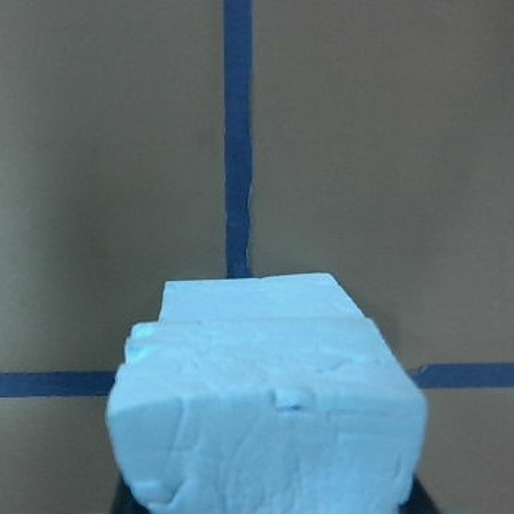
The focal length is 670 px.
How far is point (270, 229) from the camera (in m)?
0.246
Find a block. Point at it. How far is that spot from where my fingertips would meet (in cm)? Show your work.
Where the fingertips would meet: at (259, 477), depth ≈ 16.0 cm
Block: at (267, 418), depth ≈ 14.0 cm
Forward = object depth - fingertip depth = 14.0 - 16.0 = -2.0 cm
Right of the fingertips ≈ 0.0 cm
Down from the fingertips ≈ -2.0 cm
Distance = √(forward² + right² + down²) = √((-2.0)² + 0.0² + (-2.0)²) = 2.8 cm
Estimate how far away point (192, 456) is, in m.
0.139
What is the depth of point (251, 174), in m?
0.243
